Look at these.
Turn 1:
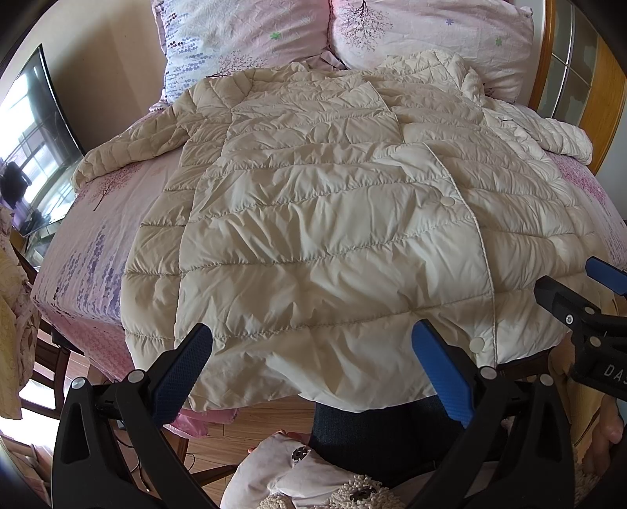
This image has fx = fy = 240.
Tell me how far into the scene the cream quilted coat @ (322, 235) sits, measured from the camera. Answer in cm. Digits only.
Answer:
14.8
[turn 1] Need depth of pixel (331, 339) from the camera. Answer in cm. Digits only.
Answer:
12.2
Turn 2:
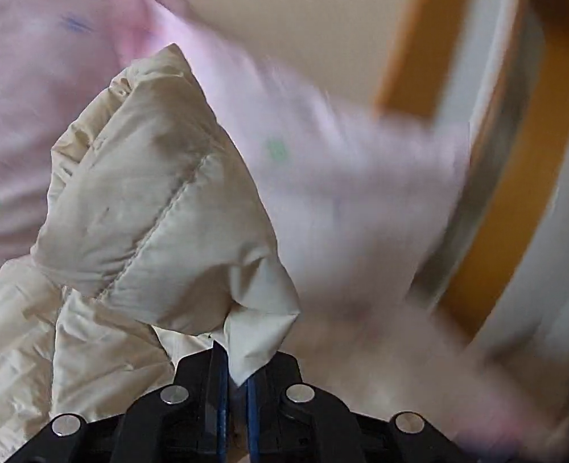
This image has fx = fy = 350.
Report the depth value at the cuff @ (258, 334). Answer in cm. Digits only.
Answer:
8.7
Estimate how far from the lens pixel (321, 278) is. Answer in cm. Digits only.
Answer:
44.2
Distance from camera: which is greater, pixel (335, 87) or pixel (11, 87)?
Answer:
pixel (335, 87)
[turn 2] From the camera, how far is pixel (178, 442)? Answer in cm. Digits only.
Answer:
6.4
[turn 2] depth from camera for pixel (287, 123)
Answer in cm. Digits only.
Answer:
33.2
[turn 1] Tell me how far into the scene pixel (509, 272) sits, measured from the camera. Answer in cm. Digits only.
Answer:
12.1
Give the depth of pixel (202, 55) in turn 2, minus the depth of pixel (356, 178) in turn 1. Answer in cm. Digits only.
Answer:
13.0
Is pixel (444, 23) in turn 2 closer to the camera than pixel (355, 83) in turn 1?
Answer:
No
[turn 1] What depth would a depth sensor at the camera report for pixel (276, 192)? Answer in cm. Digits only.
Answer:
16.8
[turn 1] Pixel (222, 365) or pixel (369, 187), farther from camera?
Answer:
pixel (369, 187)
